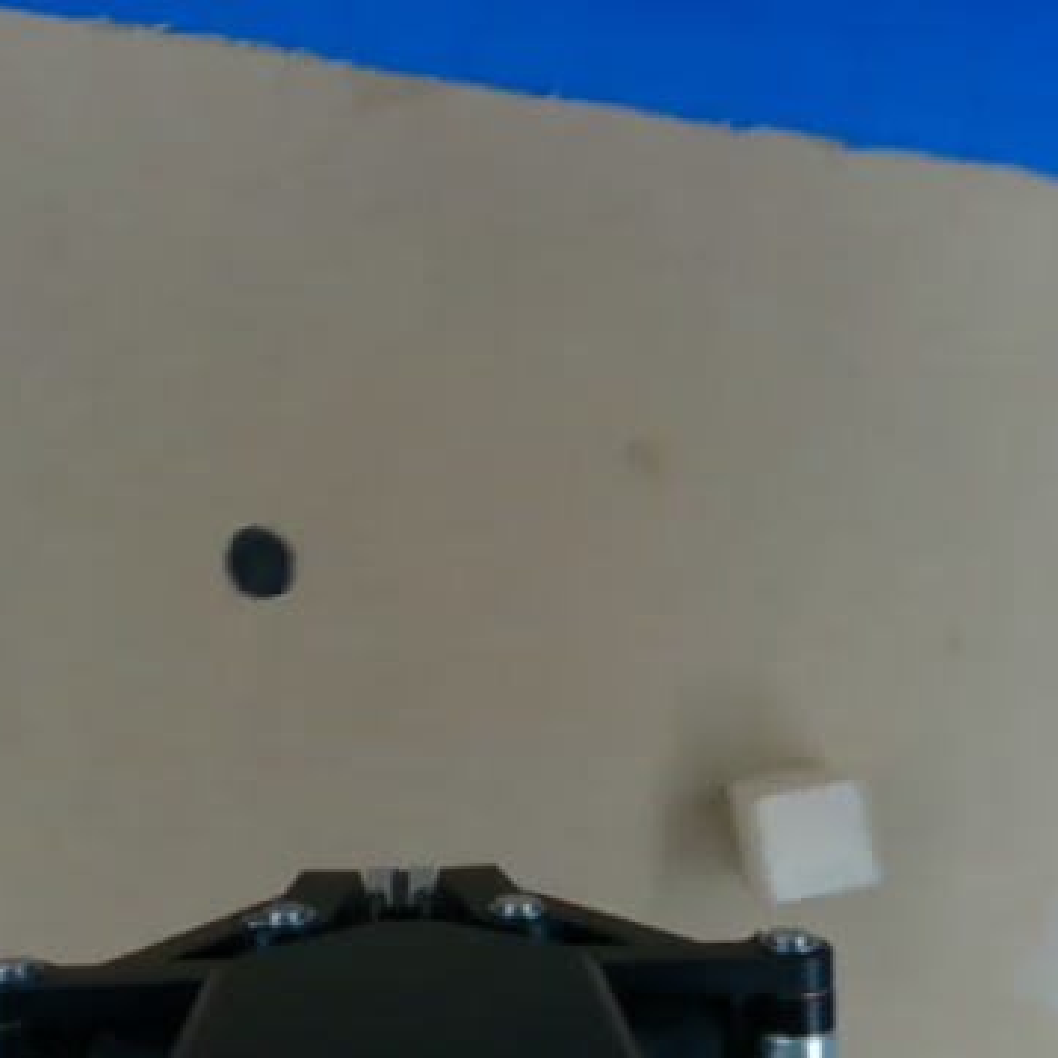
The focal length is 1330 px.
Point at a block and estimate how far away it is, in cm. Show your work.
Position in the image: (808, 858)
Edge pixels: (792, 773), (817, 898)
Size in pixels = √((817 - 792)² + (898 - 773)²) = 127 px
True size ≈ 3.6 cm
Depth = focal length · true size / size in pixels = 1330 · 3.6 / 127 = 37.7 cm
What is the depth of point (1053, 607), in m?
0.40
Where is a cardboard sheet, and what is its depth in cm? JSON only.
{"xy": [737, 432], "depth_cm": 40.5}
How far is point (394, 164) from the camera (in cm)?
40.7
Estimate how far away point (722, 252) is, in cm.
40.7
